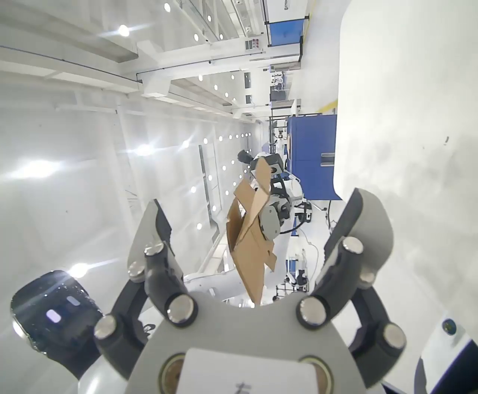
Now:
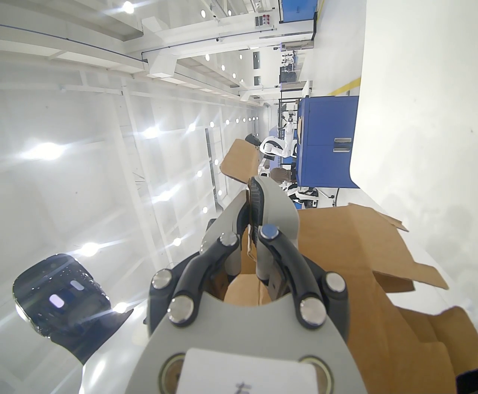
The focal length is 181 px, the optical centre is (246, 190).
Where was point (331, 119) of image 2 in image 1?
[317, 135]
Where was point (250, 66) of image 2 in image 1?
[241, 86]
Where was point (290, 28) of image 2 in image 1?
[278, 51]
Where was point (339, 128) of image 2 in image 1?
[324, 144]
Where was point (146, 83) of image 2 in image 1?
[140, 102]
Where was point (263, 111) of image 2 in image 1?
[256, 127]
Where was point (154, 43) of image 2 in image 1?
[149, 65]
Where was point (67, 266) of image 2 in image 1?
[63, 283]
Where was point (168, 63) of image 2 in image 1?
[162, 84]
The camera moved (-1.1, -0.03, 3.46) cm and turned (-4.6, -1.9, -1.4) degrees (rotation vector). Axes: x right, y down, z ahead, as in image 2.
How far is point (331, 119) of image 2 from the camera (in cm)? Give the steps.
In image 1: (317, 135)
Lens distortion: small
Without the rotation = (317, 135) rotated by (4.6, 1.9, 1.4) degrees = (328, 120)
Disparity in x = 328 − 331 = -3 px, too small to triangulate
Estimated depth ≈ 121.4 cm
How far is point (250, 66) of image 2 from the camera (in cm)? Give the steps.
In image 1: (241, 86)
Lens distortion: small
Without the rotation = (241, 86) rotated by (4.6, 1.9, 1.4) degrees = (250, 66)
Disparity in x = 250 − 250 = 0 px, too small to triangulate
Estimated depth ≈ 717.4 cm
